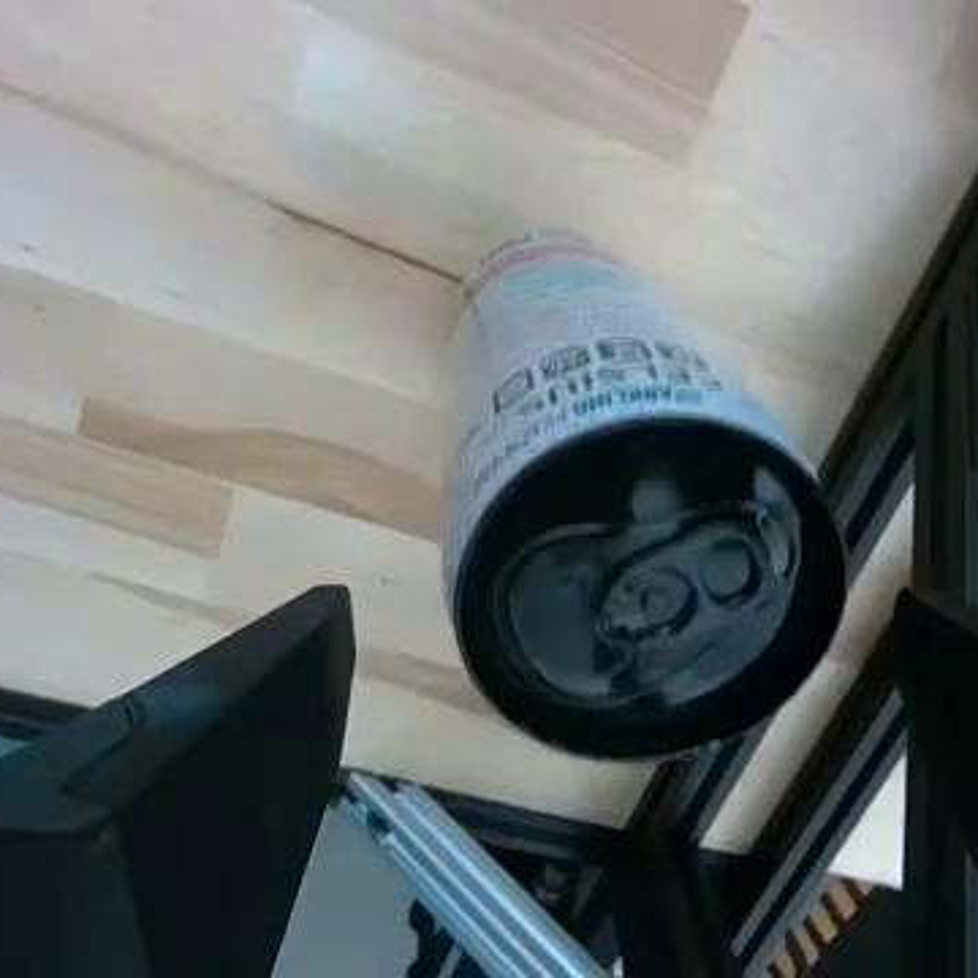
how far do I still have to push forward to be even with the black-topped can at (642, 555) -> 1.3 centimetres
